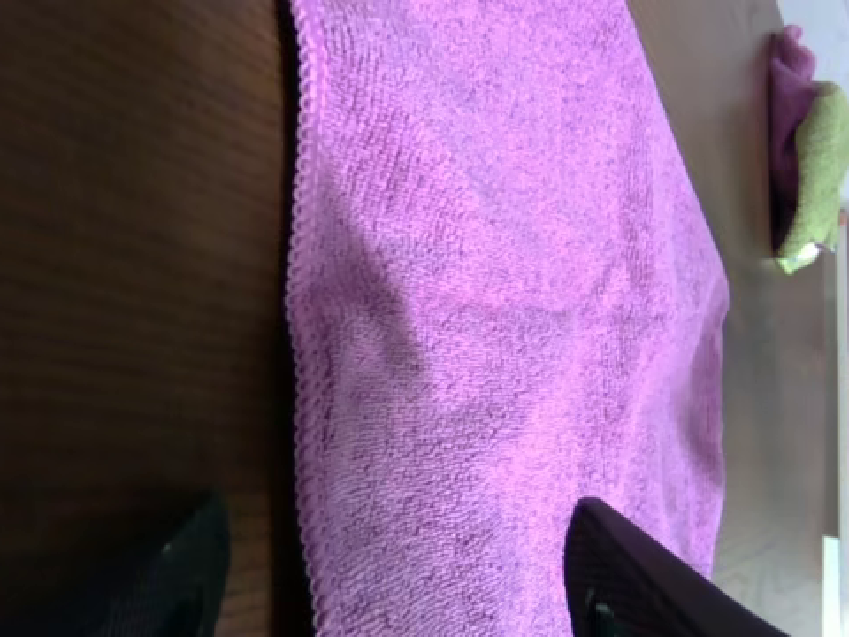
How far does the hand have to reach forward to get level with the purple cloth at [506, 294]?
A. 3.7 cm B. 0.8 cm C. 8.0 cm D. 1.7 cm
C

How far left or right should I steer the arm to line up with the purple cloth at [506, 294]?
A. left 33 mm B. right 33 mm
B

